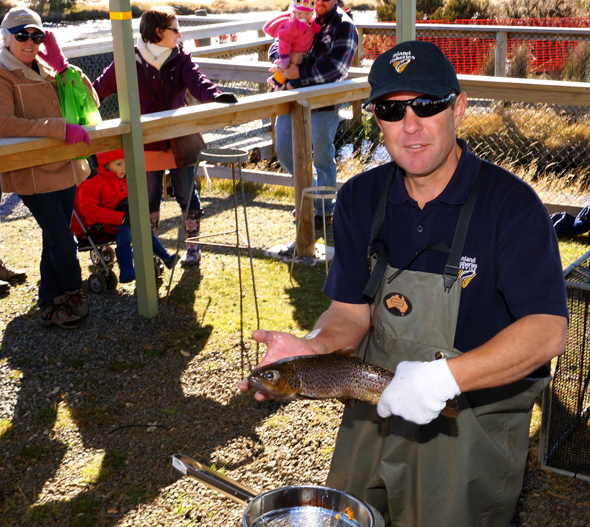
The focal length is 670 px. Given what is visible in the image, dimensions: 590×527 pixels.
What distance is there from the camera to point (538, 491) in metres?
3.34

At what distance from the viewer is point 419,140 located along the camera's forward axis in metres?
2.14

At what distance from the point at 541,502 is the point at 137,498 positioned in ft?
6.48

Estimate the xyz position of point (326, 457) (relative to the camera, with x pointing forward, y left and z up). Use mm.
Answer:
(3658, -172, -1051)

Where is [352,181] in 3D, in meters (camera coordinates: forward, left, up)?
(2.39, -0.20, 0.29)

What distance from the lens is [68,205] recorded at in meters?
4.95

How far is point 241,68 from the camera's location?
779cm

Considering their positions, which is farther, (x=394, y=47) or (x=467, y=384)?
(x=394, y=47)

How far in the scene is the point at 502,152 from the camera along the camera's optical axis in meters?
9.70

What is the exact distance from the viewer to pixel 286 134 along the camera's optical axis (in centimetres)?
657

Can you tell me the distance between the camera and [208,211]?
773 centimetres

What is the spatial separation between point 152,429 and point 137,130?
209cm

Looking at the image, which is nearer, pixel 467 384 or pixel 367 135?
pixel 467 384

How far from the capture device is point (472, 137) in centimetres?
951

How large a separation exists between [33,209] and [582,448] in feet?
12.4

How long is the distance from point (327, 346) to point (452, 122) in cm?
83

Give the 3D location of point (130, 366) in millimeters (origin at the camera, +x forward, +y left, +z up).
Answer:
(4571, 1114, -696)

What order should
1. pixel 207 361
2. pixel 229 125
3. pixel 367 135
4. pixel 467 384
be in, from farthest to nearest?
pixel 367 135, pixel 229 125, pixel 207 361, pixel 467 384

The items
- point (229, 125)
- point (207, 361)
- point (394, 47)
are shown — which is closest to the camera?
point (394, 47)

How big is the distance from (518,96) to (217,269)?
303cm

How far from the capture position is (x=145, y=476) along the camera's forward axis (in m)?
3.51

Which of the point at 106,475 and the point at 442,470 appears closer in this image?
the point at 442,470

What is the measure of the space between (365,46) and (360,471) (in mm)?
12448
